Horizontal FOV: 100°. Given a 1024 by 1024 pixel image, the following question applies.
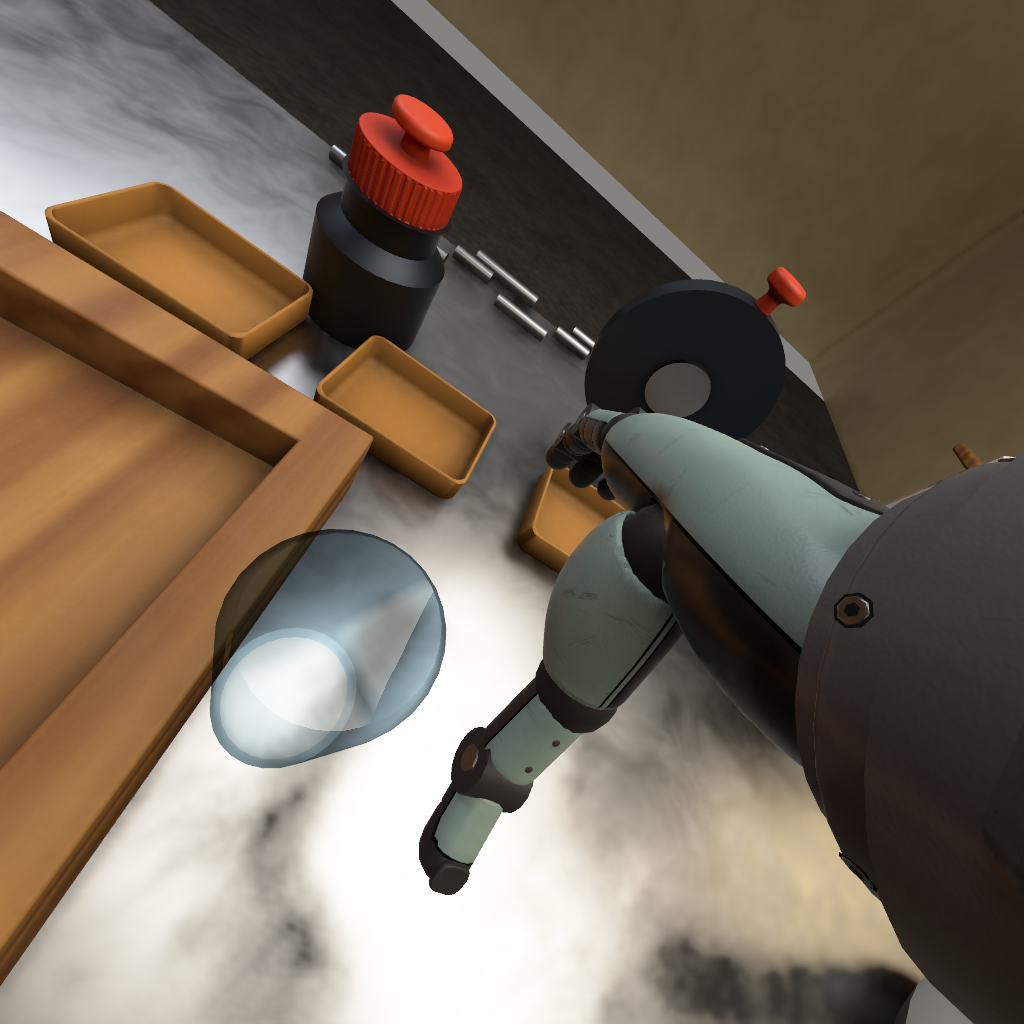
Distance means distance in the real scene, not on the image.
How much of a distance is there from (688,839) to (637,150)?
639.9cm

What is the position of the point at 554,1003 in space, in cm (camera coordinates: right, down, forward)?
(2.1, 24.8, 21.6)

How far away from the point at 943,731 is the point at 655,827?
33.1 cm

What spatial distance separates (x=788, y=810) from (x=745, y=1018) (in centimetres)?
15.0

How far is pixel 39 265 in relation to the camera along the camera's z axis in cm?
19.7

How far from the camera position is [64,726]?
5.29 inches

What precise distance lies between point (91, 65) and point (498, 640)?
1.887ft

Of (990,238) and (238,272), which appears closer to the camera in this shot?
(238,272)

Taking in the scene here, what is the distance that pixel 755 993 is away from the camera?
27.4 centimetres

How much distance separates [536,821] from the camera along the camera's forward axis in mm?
254

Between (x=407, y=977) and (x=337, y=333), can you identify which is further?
(x=337, y=333)

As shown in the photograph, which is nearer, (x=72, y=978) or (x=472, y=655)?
(x=72, y=978)

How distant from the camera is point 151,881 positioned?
0.549 ft

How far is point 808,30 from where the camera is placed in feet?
12.913

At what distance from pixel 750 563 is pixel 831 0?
650.0 centimetres

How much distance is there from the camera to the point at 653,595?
0.280ft

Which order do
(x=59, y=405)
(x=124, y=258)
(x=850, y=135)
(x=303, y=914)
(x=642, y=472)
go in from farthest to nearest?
1. (x=850, y=135)
2. (x=124, y=258)
3. (x=59, y=405)
4. (x=303, y=914)
5. (x=642, y=472)

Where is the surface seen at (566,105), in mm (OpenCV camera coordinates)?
(603, -4500, 4737)

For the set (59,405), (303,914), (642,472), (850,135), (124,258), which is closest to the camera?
(642,472)

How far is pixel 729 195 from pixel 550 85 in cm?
232.1

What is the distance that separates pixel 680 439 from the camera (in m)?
0.098

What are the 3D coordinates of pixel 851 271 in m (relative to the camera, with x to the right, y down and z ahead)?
(4.033, -2.857, 5.083)

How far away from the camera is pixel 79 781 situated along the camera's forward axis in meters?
0.131
